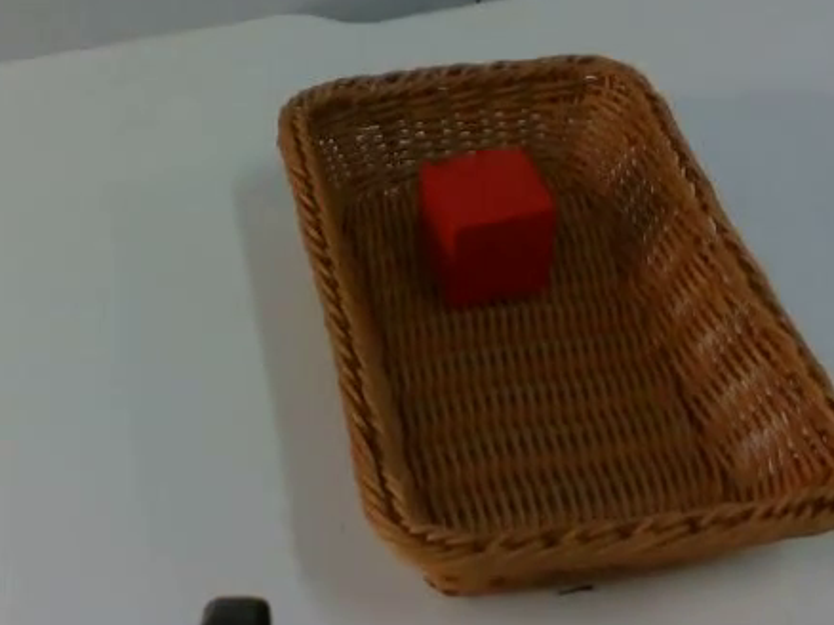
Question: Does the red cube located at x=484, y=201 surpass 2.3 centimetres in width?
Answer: yes

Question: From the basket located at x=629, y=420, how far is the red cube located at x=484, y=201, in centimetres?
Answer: Close to 11.4 centimetres.

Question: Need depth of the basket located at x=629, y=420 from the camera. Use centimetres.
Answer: The basket located at x=629, y=420 sits about 49.8 centimetres away.

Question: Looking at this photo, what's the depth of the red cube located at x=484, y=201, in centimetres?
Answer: Roughly 51.8 centimetres from the viewpoint.

